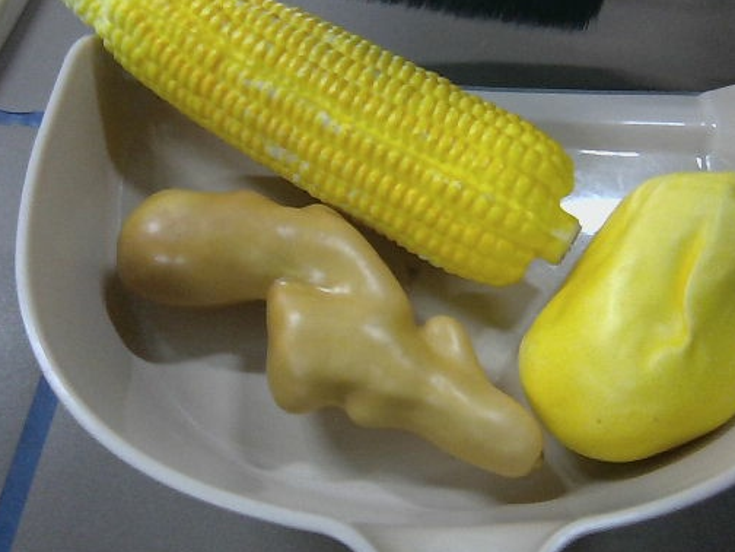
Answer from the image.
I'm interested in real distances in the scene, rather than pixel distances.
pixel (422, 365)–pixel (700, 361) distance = 7.2 centimeters
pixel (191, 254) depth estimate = 20.0 centimeters
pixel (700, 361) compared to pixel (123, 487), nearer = Pixel (700, 361)
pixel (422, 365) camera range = 18.1 centimeters
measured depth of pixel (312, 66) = 20.6 centimeters
